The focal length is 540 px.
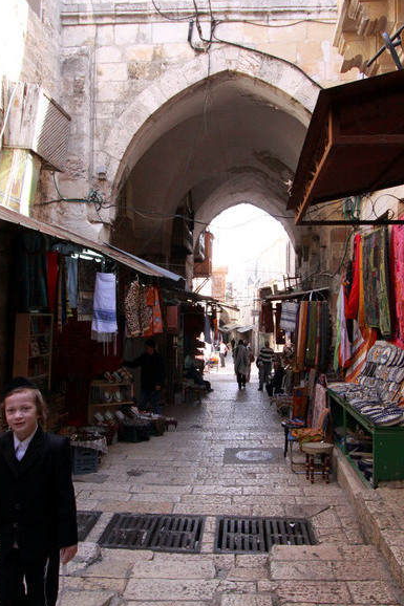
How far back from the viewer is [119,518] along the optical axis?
5558mm

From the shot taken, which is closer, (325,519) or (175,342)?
(325,519)

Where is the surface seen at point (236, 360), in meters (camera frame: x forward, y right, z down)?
(17.75, 1.14, 1.88)

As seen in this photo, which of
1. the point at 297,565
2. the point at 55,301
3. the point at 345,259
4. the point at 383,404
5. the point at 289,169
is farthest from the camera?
the point at 289,169

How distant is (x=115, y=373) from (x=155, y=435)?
4.35ft

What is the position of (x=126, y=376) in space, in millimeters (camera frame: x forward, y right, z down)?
(10016, -1382, 1361)

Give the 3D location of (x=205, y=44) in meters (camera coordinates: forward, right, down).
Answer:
(10.12, 0.06, -4.79)

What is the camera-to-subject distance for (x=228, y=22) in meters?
10.1

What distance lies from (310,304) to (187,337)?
26.7 ft

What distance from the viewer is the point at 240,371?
58.0 feet

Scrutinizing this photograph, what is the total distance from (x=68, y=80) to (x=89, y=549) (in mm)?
8509

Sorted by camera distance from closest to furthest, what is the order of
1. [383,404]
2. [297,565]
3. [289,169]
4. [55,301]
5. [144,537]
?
[297,565] → [144,537] → [383,404] → [55,301] → [289,169]

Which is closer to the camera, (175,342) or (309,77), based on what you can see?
(309,77)

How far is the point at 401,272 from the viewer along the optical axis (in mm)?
5706

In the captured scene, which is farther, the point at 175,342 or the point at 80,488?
the point at 175,342

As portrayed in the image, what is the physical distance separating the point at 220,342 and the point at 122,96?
23636 millimetres

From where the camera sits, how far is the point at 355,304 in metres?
7.82

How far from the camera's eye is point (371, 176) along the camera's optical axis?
4.76 meters

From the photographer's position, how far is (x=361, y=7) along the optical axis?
17.8 ft

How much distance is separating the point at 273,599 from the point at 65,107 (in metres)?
9.12

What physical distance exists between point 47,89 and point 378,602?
30.2 feet

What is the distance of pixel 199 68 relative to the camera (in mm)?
10108

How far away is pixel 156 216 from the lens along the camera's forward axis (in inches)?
572
